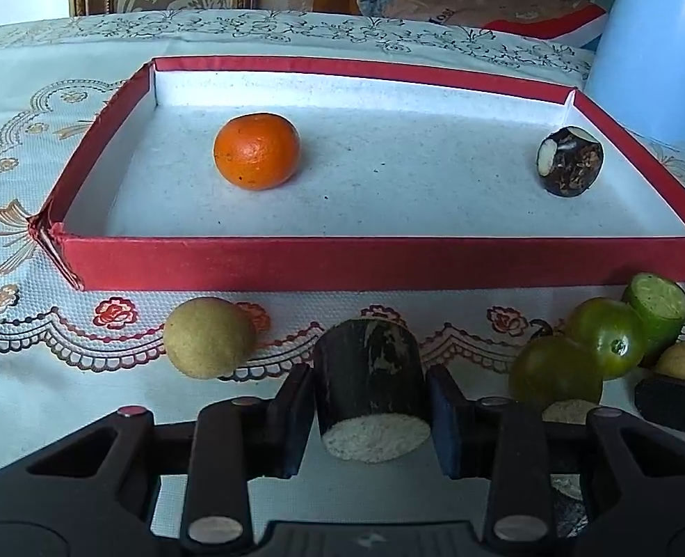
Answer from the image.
viewer distance to point (21, 218): 23.0 cm
point (318, 374) distance from lens: 14.3 cm
depth at point (619, 19): 39.4 cm
